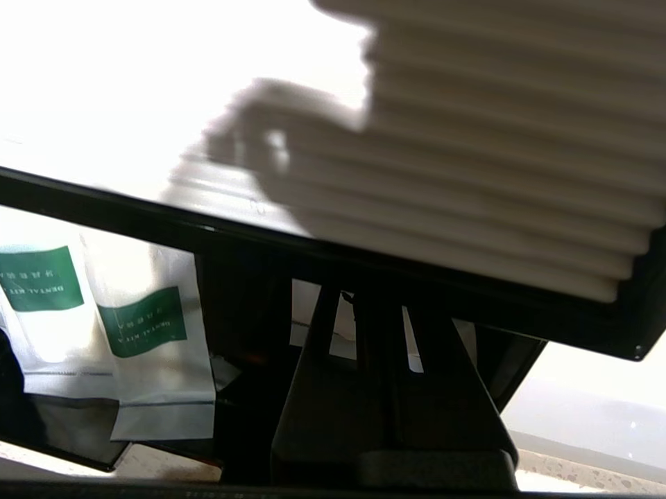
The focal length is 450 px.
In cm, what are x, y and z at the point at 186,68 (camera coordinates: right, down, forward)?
(-2.4, -2.9, 7.4)

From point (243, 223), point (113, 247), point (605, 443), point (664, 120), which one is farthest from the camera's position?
point (605, 443)

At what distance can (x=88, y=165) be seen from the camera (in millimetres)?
84

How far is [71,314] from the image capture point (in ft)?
0.548

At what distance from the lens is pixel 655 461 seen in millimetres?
230

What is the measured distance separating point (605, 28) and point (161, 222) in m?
0.077

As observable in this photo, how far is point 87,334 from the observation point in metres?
0.177

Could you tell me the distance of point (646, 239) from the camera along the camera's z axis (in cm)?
7.1

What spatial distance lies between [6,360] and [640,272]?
0.247 m

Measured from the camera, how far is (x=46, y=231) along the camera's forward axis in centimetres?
14.3

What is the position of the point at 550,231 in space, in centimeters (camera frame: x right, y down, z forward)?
(3.6, -0.3, 7.4)

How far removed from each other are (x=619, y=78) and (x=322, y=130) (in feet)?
0.141

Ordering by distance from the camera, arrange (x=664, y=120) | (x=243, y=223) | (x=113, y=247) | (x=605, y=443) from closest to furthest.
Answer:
1. (x=664, y=120)
2. (x=243, y=223)
3. (x=113, y=247)
4. (x=605, y=443)

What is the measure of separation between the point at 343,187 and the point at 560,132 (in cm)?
3.4

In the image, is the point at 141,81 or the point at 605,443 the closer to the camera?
the point at 141,81

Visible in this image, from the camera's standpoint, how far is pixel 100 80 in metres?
0.077

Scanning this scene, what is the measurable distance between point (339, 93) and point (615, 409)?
261 millimetres

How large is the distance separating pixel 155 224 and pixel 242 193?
0.061 feet

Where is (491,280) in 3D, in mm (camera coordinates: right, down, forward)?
(28, 5, 80)

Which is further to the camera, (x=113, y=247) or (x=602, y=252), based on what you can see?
(x=113, y=247)

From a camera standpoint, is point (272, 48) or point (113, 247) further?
point (113, 247)

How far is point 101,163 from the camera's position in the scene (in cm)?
8.4

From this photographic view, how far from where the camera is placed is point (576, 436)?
235mm
